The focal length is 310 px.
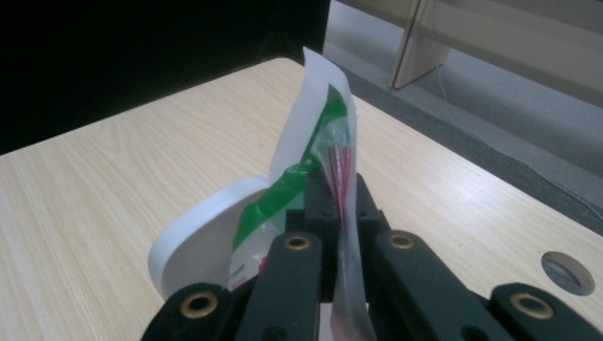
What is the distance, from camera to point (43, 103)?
637mm

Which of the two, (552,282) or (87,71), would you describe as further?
(87,71)

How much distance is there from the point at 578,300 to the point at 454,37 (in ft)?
4.833

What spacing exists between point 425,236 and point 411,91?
1649 millimetres

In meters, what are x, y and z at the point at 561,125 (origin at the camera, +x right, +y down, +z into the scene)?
(1.419, -0.244, 1.674)

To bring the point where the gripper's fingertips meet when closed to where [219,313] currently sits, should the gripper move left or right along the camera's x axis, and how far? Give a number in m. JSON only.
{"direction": "left", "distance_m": 0.023}

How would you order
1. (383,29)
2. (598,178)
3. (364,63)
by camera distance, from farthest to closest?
(383,29) → (364,63) → (598,178)

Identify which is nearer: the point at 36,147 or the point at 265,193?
the point at 265,193

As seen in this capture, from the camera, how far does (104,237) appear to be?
315 mm

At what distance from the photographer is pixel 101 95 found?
0.715 meters

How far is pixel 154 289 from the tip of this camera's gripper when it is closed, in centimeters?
24.5

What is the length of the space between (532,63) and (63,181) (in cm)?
165.8

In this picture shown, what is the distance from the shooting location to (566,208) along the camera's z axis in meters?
1.273

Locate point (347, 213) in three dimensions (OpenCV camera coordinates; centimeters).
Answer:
(1.3, 1.2, 8.4)

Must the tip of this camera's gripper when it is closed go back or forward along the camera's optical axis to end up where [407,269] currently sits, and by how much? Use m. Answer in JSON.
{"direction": "back", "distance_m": 0.052}

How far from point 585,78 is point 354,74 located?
3.516ft

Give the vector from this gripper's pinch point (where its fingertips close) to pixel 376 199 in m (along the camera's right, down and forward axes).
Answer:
(0.082, 0.029, 0.262)

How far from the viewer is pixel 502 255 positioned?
0.332 meters

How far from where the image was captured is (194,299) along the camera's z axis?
2.27 inches

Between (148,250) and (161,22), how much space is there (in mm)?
632

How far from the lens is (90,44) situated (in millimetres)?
643

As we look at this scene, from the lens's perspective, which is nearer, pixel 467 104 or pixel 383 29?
pixel 467 104

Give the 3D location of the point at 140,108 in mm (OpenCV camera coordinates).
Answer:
(-243, -93, 465)

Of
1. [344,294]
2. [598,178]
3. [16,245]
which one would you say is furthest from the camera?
[598,178]

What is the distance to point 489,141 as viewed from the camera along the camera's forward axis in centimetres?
154.1

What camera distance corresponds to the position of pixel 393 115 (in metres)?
1.633

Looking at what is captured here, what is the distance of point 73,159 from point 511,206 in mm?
549
